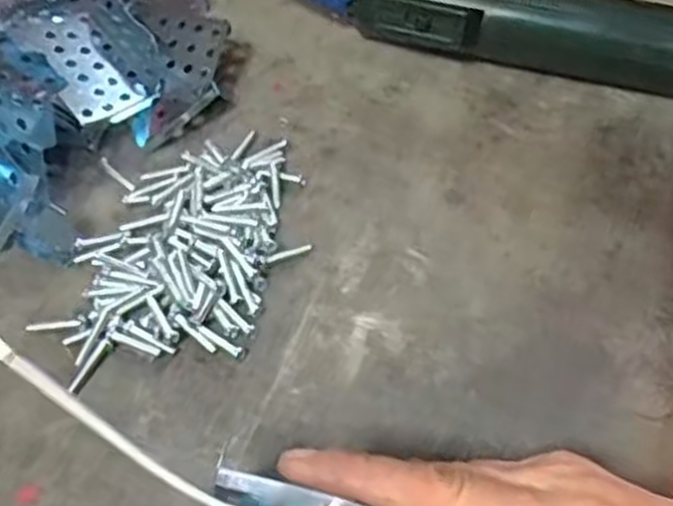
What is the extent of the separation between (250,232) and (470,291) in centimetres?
9.5

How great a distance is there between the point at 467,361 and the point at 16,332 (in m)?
0.174

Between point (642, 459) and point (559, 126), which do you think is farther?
point (559, 126)

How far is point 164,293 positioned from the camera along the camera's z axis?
31.1 cm

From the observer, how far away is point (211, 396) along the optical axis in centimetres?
29.5

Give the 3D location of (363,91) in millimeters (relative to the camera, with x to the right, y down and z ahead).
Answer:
(14, -80, 383)

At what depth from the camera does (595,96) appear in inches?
15.05

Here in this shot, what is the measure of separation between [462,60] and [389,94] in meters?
0.045

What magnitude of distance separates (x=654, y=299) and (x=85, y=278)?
0.233 metres

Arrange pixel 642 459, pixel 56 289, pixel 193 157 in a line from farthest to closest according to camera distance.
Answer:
pixel 193 157, pixel 56 289, pixel 642 459

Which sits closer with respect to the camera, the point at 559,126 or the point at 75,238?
the point at 75,238

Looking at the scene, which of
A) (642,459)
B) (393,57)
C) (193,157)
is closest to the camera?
(642,459)

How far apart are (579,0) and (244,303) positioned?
0.718 ft

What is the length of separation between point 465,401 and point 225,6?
0.252 metres

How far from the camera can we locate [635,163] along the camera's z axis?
35.8 centimetres

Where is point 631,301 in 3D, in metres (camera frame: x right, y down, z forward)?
(0.123, 0.020, 0.316)

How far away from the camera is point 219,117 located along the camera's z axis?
0.376m

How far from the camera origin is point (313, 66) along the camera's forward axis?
39.4 centimetres

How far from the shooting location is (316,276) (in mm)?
325

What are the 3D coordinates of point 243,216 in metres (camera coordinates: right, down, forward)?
(-0.039, -0.015, 0.330)

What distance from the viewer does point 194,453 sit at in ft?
0.925

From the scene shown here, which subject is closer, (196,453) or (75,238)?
(196,453)

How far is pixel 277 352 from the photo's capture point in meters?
0.304
